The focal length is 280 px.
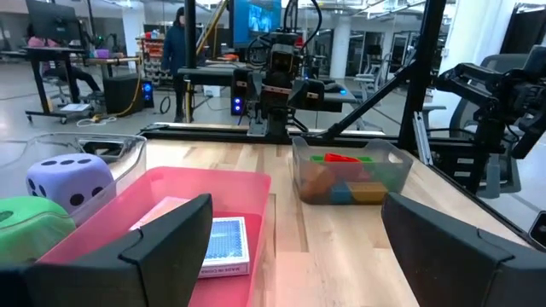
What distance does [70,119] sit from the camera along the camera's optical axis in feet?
12.829

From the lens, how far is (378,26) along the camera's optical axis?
155.36 inches

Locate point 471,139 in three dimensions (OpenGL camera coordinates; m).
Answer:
(0.571, 0.049, -0.798)

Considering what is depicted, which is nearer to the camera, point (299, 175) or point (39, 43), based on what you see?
point (299, 175)

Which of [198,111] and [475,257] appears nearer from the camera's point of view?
[475,257]

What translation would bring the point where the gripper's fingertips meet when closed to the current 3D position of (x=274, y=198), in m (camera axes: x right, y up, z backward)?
(-0.012, -0.054, -0.375)

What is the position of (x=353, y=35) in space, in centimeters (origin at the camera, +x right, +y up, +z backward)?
(114.2, 176.5, -401.5)

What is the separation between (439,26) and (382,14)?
3.807 metres

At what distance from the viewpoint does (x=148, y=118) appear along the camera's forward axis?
4.228m

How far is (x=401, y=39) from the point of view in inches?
153.36

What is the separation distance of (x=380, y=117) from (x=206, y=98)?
292.8cm

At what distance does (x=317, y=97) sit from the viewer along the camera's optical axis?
1.874ft

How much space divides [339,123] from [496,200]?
4.073 ft

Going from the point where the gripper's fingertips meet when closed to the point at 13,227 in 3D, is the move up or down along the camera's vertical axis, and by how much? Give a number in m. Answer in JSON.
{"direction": "down", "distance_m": 0.038}

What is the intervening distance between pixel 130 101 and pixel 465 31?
4.433 m

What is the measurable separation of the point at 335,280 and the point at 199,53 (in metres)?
1.244

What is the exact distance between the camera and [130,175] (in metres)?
0.380

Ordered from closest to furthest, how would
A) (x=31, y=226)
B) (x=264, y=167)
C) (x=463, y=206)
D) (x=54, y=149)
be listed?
(x=31, y=226)
(x=54, y=149)
(x=463, y=206)
(x=264, y=167)

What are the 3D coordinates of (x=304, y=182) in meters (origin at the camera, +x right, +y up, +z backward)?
(0.050, -0.045, -0.465)

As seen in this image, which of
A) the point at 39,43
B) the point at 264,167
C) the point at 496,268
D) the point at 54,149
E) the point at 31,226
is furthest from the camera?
the point at 39,43

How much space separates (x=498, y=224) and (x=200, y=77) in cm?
113.5

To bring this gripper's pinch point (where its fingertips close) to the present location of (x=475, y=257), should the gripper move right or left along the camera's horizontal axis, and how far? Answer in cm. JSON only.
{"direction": "right", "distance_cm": 3.7}

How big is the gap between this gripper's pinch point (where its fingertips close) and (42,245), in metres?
0.261

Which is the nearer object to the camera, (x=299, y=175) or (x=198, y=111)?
(x=299, y=175)

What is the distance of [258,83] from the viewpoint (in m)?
0.539

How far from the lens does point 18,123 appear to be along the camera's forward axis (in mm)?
3642

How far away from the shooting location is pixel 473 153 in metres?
0.761
